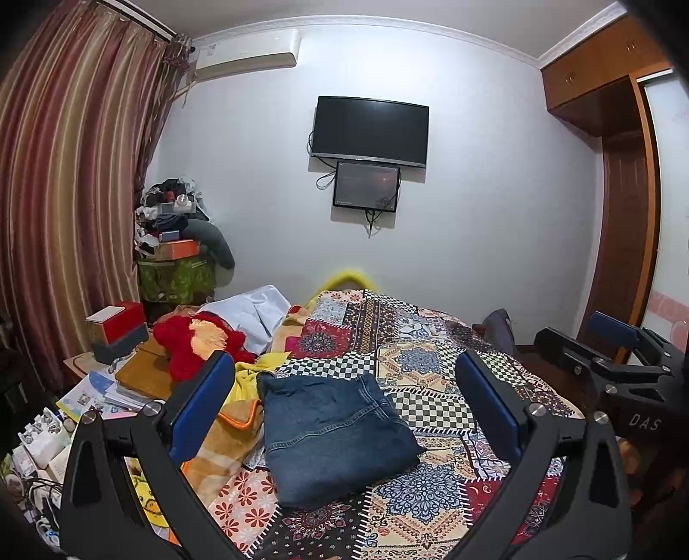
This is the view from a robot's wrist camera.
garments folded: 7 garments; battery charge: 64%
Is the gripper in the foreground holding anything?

No, its jaws are open and nothing is held between them.

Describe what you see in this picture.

A messy bedroom is seen past dark gripper jaws, with folded denim on a patchwork-covered bed, piles of belongings on the left and screens mounted on a pale wall.

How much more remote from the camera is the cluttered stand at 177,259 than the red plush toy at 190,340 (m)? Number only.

0.709

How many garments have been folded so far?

7 garments have been folded so far.

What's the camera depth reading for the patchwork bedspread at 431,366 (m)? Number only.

0.613

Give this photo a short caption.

Folded denim on a patchwork bed

